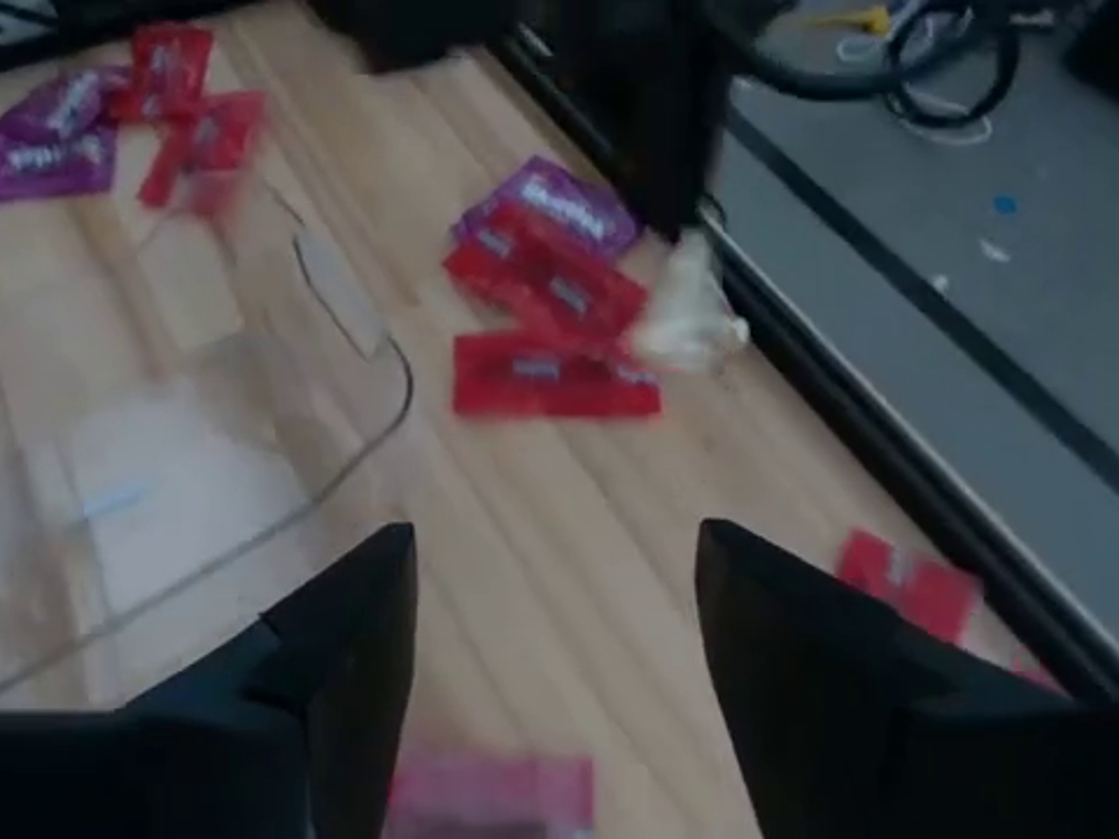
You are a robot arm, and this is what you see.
**Question:** Length of the red candy packet at <521, 376> (longest side)? No need to be exact.
**Answer:** 0.11 metres.

**Question:** When you look at this picture and think about how far things are from the camera, which would you say is nearer, the purple candy at <29, 171> or the red candy packet at <521, 376>?
**Answer:** The red candy packet.

**Question:** Distance from the red candy packet at <521, 376> to the purple candy at <29, 171>? No need to be exact.
**Answer:** 0.36 metres.

